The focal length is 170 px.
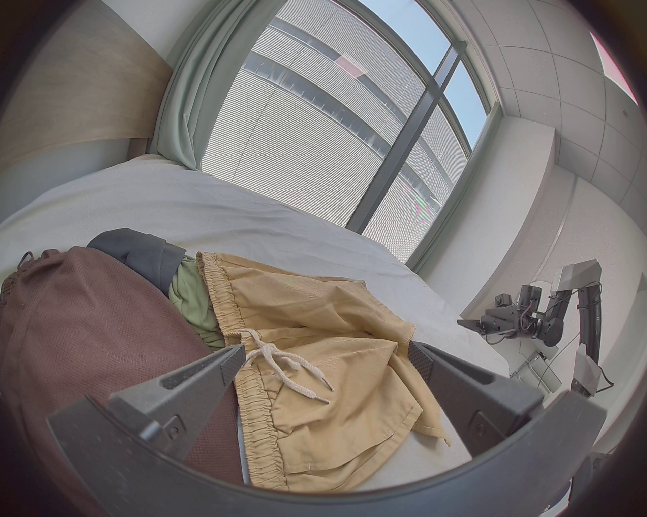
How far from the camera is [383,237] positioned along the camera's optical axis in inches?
67.45

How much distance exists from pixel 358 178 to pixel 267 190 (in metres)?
0.75

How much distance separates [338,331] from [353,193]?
135.3cm

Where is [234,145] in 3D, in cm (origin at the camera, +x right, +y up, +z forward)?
(-53.3, 68.1, 86.8)

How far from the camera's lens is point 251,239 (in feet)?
1.45

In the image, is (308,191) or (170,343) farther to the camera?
(308,191)

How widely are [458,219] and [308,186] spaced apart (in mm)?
1787

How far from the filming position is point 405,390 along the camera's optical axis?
21.5 centimetres

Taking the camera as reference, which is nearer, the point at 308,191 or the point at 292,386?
the point at 292,386

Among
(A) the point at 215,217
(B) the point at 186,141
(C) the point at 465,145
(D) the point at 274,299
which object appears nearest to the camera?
(D) the point at 274,299

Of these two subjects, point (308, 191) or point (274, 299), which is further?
point (308, 191)

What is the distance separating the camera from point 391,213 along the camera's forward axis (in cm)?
158.1

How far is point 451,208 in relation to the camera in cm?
169.8

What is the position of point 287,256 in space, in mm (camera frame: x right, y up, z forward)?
(-96, 5, 470)

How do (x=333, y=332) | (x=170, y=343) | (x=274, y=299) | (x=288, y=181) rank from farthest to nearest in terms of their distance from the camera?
(x=288, y=181) → (x=333, y=332) → (x=274, y=299) → (x=170, y=343)

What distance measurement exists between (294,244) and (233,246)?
0.23m

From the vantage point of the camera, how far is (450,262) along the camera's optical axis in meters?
1.77

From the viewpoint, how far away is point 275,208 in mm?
855

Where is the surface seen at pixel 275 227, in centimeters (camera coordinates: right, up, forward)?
(-17.3, 11.7, 62.4)

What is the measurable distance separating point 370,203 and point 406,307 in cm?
107.6

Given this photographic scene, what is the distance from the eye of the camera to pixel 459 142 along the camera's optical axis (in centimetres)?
140.1

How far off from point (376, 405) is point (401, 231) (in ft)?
5.91

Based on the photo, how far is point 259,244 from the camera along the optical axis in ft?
1.46
